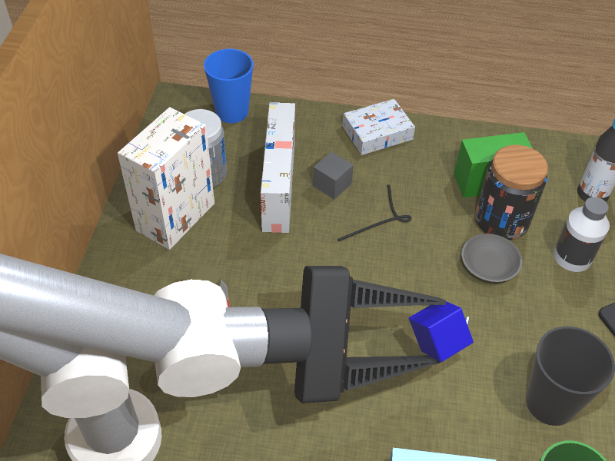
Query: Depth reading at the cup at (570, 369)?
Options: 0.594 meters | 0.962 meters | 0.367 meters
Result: 0.962 meters
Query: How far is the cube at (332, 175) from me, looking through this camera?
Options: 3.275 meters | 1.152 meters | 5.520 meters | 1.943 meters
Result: 1.152 meters
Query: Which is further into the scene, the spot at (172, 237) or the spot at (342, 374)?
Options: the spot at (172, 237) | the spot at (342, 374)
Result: the spot at (172, 237)
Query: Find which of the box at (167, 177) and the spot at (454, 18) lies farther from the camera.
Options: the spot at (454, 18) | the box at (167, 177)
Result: the spot at (454, 18)
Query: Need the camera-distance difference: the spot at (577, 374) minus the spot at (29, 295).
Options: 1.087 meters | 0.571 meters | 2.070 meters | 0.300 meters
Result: 0.300 meters
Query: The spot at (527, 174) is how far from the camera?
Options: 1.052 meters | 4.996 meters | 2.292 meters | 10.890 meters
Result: 1.052 meters
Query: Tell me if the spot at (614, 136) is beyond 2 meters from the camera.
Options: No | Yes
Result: No
